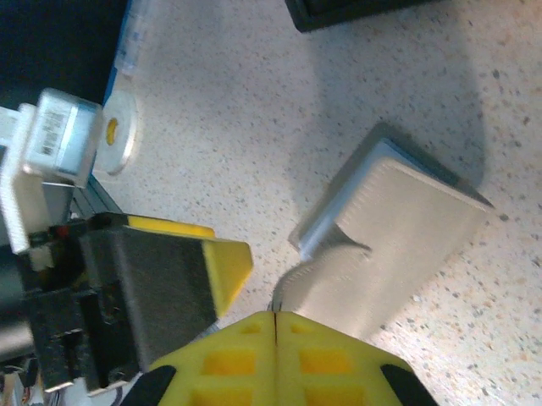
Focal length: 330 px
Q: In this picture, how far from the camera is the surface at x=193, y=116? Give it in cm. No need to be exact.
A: 36
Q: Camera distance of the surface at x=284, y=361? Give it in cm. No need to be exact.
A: 6
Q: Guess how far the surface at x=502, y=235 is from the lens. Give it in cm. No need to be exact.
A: 16
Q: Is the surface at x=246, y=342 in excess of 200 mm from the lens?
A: no
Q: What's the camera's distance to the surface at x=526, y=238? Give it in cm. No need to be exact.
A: 16
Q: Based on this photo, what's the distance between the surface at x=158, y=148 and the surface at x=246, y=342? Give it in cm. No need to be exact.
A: 38
